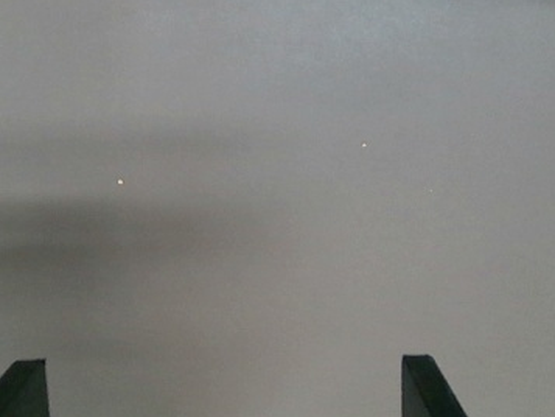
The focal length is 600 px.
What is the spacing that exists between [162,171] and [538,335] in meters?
0.429

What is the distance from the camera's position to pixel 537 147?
600mm

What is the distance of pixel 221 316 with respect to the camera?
64.1 centimetres

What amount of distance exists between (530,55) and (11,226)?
1.792 ft

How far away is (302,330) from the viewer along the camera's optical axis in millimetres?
647

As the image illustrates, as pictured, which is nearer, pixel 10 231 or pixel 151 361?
pixel 10 231

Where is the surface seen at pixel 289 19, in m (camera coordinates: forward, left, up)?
(0.564, -0.012, 0.181)

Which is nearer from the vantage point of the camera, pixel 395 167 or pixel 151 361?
pixel 395 167

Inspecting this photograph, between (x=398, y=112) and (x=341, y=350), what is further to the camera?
(x=341, y=350)

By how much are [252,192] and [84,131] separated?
0.177 m

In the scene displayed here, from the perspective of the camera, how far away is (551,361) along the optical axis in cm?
66.0

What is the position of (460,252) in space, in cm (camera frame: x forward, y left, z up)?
(62.7, -18.8, -4.4)

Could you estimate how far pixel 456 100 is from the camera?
0.587m

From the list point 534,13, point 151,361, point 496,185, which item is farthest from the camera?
point 151,361

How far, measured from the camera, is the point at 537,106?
1.935ft

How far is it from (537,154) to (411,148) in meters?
0.127

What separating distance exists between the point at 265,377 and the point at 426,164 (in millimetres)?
282

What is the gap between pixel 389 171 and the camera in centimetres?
60.4

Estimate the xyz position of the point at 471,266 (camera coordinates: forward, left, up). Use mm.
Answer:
(632, -200, -59)

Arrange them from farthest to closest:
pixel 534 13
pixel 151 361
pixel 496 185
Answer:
pixel 151 361, pixel 496 185, pixel 534 13

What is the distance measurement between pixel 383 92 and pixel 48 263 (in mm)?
382

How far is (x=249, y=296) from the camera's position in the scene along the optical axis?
0.636 meters

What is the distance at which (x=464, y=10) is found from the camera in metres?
0.565
